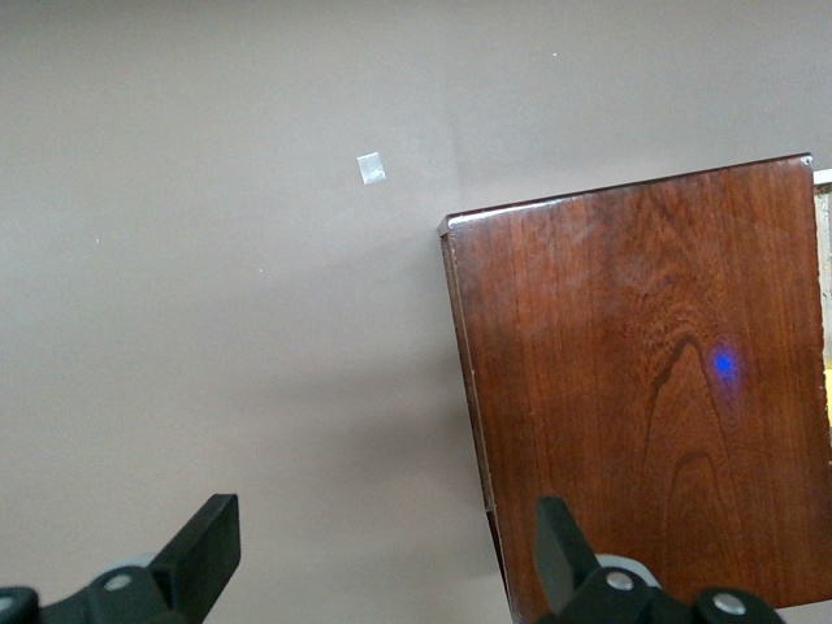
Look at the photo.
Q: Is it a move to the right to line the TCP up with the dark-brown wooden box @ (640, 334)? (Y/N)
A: Y
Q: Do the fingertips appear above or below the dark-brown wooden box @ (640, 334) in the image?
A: below
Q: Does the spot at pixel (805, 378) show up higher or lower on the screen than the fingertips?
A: higher
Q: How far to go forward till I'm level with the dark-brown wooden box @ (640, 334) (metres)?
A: 0.199
